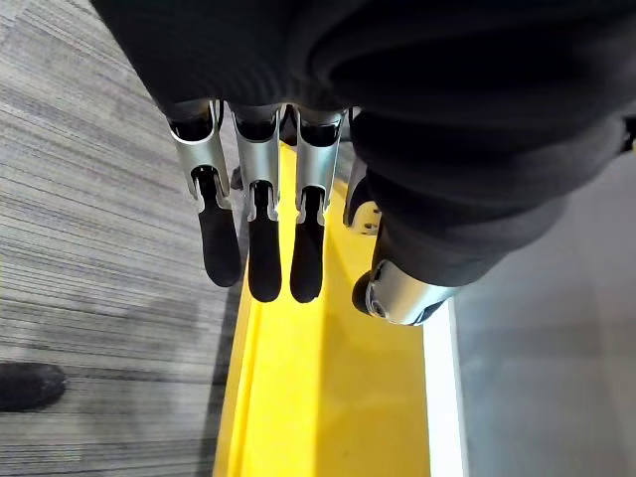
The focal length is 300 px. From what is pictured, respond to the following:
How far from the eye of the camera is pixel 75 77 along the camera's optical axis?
1.853ft

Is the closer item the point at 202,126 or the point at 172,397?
the point at 202,126

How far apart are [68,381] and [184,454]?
8.71 inches

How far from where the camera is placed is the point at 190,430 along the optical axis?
53.2cm

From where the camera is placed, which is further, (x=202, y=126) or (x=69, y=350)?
(x=69, y=350)

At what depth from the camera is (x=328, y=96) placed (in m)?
0.060

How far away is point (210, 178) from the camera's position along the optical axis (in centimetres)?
11.6

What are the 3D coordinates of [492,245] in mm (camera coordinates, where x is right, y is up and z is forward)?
(29, 1, 52)

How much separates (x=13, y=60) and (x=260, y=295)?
0.724 meters

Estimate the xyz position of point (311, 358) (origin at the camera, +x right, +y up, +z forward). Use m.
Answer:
(-0.021, -0.169, 0.466)

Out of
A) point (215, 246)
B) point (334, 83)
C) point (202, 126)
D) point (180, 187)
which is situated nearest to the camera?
point (334, 83)

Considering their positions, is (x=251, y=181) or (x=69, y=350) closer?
(x=251, y=181)

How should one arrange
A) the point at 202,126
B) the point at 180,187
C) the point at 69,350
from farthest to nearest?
the point at 180,187, the point at 69,350, the point at 202,126

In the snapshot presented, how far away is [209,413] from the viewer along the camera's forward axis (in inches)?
21.88

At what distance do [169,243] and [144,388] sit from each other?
25.6 cm

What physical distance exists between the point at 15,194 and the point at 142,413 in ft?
1.330

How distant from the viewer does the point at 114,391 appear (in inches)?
19.10

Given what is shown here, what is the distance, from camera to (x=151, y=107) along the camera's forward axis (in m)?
0.637

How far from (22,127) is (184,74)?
668mm

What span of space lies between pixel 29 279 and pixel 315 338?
17.56 inches

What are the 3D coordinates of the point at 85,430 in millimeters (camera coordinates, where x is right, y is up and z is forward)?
(-360, -274, 453)

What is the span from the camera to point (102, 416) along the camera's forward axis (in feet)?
1.539

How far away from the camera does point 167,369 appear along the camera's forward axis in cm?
53.4
